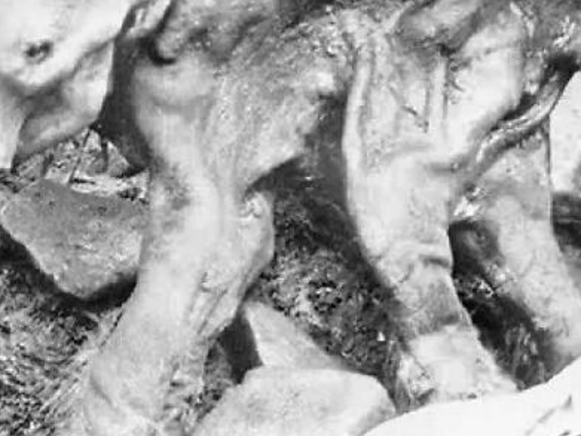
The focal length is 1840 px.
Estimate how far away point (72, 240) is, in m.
3.55
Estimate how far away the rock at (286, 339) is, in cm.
326.2
